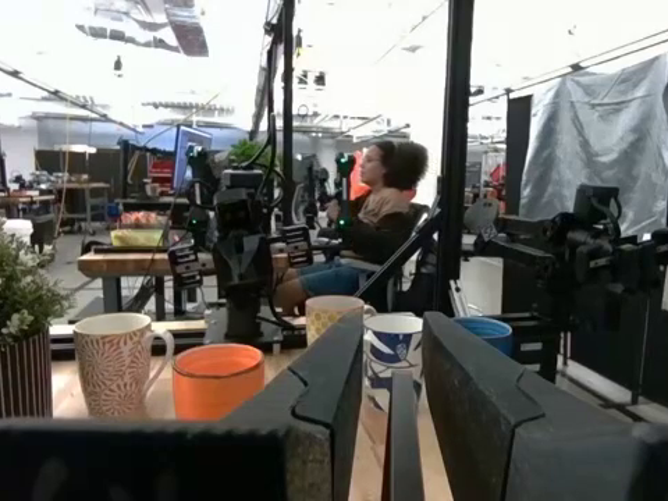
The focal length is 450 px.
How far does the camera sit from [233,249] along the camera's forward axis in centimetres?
58.8

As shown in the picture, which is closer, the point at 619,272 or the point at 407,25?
the point at 619,272

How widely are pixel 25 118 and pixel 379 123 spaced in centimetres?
371.3

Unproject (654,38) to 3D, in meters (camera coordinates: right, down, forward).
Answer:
(1.896, -1.255, 2.555)

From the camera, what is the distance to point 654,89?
214.2 centimetres

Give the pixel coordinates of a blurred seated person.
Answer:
[375,228]

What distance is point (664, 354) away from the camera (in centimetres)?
217.4

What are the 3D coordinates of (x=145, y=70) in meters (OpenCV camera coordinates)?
(-1.931, -1.849, 4.716)

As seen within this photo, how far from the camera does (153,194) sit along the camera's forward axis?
3.530m

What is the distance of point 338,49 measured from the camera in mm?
4581

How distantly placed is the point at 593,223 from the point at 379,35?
420.3cm

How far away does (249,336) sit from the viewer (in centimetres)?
76.0

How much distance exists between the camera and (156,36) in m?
4.575

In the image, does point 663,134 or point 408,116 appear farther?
point 408,116

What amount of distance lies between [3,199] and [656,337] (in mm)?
5705

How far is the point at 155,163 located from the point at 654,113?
3.352m

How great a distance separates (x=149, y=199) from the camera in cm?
336.4

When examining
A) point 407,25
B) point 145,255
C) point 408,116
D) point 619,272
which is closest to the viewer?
point 619,272
